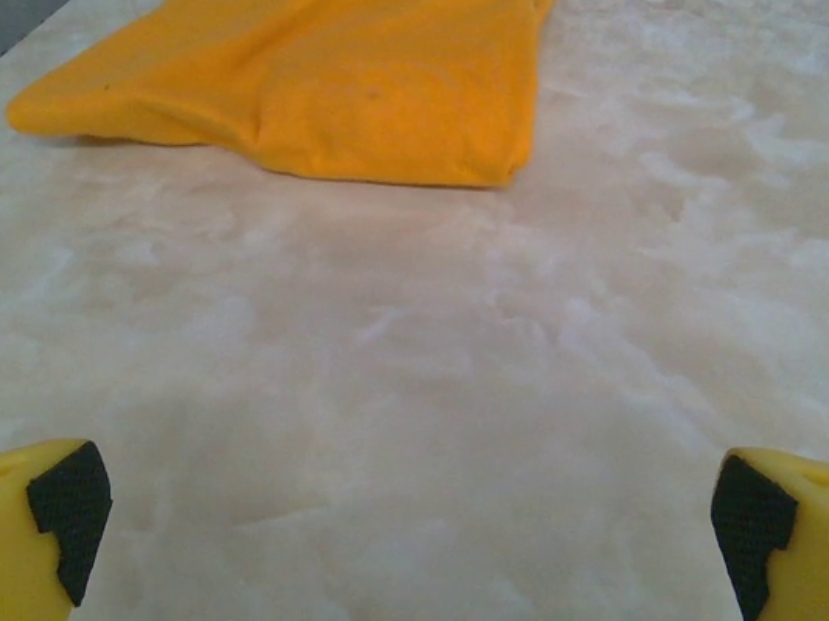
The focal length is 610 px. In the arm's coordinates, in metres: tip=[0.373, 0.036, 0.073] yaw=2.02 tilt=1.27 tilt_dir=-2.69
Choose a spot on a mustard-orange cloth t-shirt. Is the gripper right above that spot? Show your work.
Mustard-orange cloth t-shirt: at (336, 45)
Spot straight below the gripper: (403, 605)
Offset right in the image ≈ -0.028 m
Offset up in the image ≈ 0.179 m
Image right, in the arm's axes = (cos(yaw), sin(yaw)) = (cos(2.02), sin(2.02)) = (-0.434, 0.901)
Image up, in the arm's axes = (-sin(yaw), cos(yaw)) = (-0.901, -0.434)
Move = offset right × image right + offset up × image up = -0.028 × (-0.434, 0.901) + 0.179 × (-0.901, -0.434) = (-0.149, -0.103) m
Target = tip + move = (0.373, 0.036) + (-0.149, -0.103) = (0.224, -0.067) m
Distance to move = √((-0.149)² + (-0.103)²) = 0.181 m
Lined up (within 0.02 m)? 0.181 ≥ 0.02, so no
